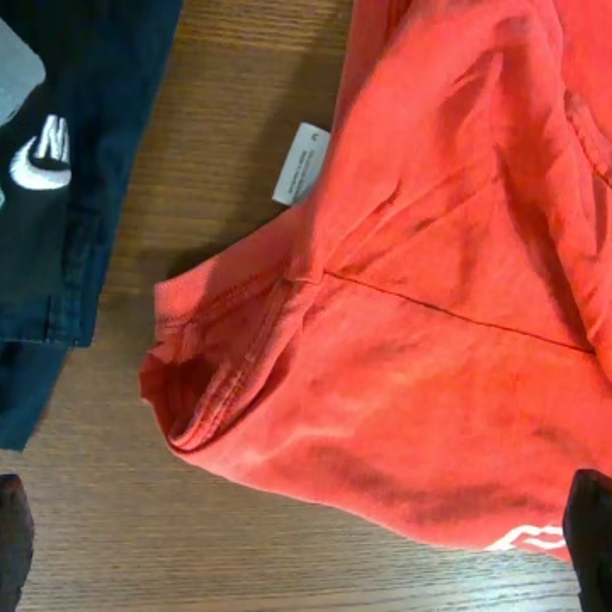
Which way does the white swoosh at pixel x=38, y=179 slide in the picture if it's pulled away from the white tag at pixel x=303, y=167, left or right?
Left
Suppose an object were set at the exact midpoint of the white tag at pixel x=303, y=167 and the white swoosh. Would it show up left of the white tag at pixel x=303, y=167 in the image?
Yes
